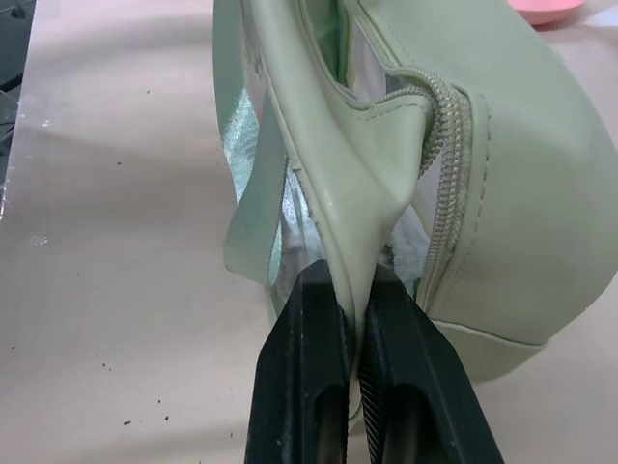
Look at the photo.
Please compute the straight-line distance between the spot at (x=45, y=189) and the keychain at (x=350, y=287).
keychain not found
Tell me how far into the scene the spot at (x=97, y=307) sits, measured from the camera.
20.6 centimeters
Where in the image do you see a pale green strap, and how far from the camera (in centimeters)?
(x=338, y=184), 7.3 centimeters
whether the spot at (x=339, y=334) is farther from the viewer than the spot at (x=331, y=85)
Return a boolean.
false
